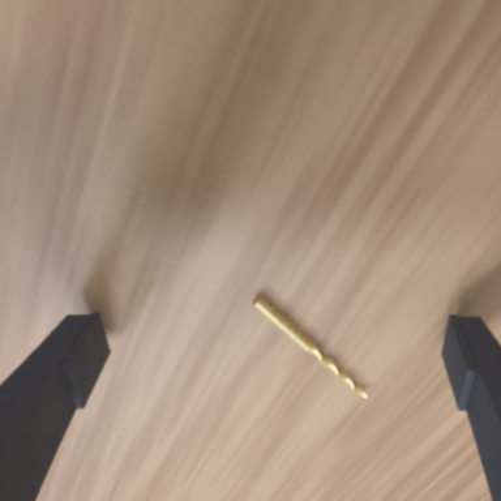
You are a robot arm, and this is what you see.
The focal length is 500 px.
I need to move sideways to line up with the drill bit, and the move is 1 centimetre right.
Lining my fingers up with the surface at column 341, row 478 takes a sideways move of 2 centimetres right.
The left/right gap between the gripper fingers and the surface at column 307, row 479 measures 1 centimetre right.
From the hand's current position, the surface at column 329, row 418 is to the right.
